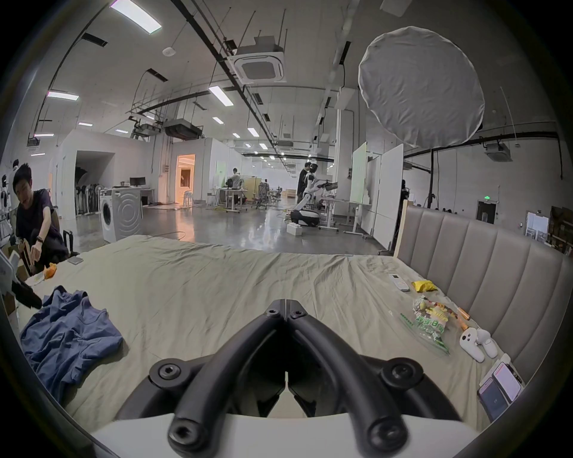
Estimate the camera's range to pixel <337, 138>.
216.5 inches
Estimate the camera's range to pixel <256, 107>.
224.0 inches
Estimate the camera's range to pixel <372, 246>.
114.2 inches
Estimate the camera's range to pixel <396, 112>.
30.5 inches
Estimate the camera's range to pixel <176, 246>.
34.6 inches
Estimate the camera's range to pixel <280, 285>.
24.6 inches
